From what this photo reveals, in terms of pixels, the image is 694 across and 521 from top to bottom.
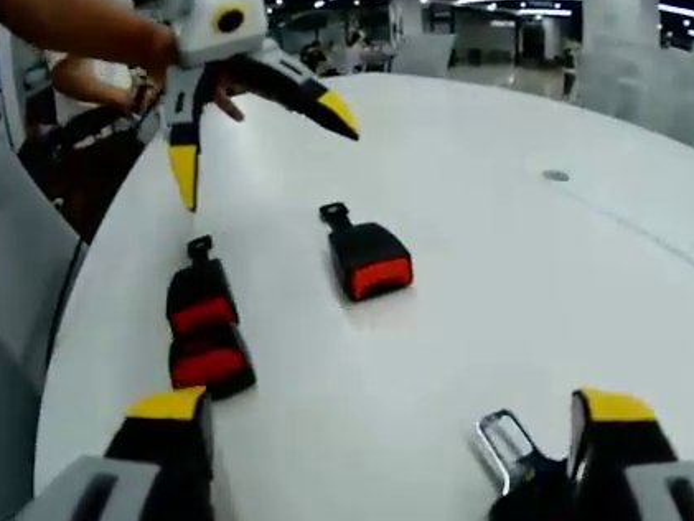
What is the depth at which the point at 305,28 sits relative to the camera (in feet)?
17.141

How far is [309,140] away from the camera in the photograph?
2.016 feet

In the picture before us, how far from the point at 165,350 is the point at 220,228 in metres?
0.176

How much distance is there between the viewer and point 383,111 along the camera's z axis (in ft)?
2.558

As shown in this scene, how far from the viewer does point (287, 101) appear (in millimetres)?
271

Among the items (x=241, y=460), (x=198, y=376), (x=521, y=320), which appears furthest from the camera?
(x=521, y=320)

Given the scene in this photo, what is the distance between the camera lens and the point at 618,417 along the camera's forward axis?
6.9cm

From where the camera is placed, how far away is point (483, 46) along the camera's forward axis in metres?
4.688

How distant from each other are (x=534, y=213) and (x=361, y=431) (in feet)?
0.909

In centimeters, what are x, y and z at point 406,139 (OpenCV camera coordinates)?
(10.0, -20.7, 56.5)

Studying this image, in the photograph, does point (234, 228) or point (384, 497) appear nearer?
point (384, 497)

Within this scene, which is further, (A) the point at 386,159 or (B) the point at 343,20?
(B) the point at 343,20

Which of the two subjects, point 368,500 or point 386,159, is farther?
point 386,159

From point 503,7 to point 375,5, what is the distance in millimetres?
2245

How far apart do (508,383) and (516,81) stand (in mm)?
5758

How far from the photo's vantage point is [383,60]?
4.930 metres

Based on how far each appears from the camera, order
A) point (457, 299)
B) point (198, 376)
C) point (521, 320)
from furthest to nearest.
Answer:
point (457, 299) > point (521, 320) > point (198, 376)

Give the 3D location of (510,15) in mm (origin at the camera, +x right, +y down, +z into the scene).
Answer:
(2624, -4046, 4232)

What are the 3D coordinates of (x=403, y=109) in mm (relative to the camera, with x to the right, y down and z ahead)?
(131, -362, 772)

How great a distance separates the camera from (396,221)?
33.5 cm

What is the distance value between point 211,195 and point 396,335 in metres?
0.349

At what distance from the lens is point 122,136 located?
917mm

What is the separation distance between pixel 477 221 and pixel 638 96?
1103 mm
